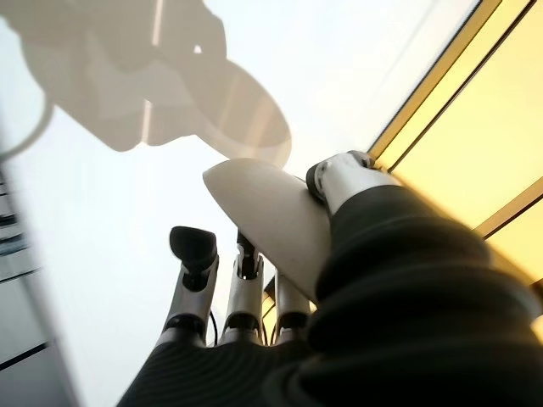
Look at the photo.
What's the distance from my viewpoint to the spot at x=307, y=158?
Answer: Approximately 36.1cm.
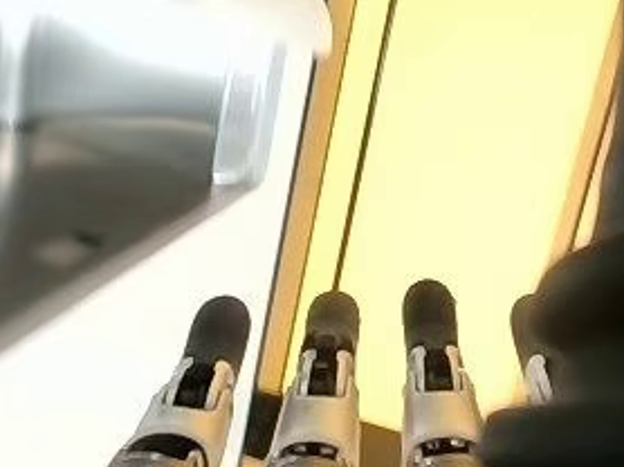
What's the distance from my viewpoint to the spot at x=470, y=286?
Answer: Approximately 66.0cm.
